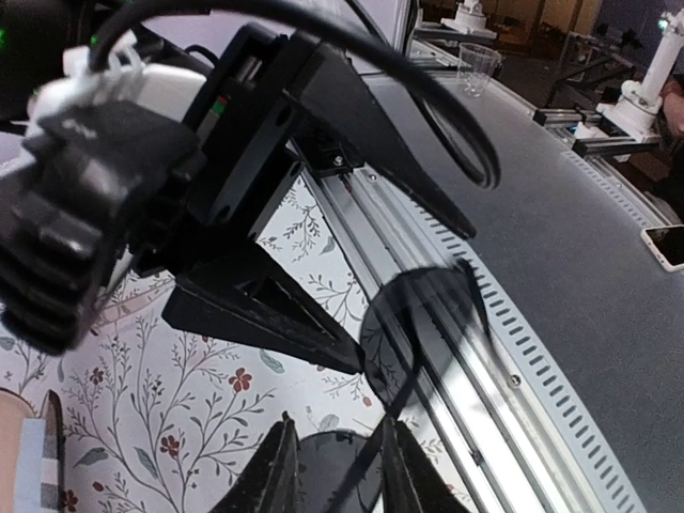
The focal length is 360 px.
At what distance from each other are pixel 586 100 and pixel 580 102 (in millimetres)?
56

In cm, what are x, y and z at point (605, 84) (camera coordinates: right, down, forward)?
(231.1, -144.0, 234.9)

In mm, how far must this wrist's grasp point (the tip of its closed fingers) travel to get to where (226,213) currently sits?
83

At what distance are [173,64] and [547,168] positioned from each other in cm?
55.3

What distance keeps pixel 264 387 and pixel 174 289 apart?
159 mm

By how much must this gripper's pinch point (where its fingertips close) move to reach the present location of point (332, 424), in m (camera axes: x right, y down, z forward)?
(-0.005, 0.071, 0.143)

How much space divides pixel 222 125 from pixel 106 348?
25.0 centimetres

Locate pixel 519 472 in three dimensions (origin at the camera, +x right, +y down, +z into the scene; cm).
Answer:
(13.4, 16.4, 21.2)

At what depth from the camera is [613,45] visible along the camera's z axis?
227.1 centimetres

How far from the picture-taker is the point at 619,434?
8.82 inches

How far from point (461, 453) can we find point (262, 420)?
0.14 metres

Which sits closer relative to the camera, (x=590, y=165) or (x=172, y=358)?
(x=172, y=358)

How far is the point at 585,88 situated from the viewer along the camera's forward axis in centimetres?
252.4

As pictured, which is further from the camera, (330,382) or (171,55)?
(330,382)

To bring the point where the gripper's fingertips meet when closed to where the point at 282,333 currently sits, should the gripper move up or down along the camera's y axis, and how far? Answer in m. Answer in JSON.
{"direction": "up", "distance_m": 0.022}

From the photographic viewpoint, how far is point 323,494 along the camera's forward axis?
0.664ft

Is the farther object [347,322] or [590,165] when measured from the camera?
[590,165]

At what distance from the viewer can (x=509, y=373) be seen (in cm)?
26.8

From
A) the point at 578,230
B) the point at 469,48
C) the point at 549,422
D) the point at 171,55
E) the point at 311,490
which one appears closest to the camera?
the point at 171,55

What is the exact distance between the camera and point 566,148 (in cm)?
56.7

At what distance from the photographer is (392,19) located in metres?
0.60

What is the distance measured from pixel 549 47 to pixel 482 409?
17.374 feet

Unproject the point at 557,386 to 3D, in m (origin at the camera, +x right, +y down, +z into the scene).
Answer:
(0.187, 0.116, 0.259)

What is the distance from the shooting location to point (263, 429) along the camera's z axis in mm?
231

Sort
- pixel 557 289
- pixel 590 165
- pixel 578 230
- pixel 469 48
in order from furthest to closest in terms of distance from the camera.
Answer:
pixel 469 48, pixel 590 165, pixel 578 230, pixel 557 289

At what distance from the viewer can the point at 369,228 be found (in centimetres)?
37.4

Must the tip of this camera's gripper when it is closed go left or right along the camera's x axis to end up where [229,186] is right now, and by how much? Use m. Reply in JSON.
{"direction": "left", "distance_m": 0.036}
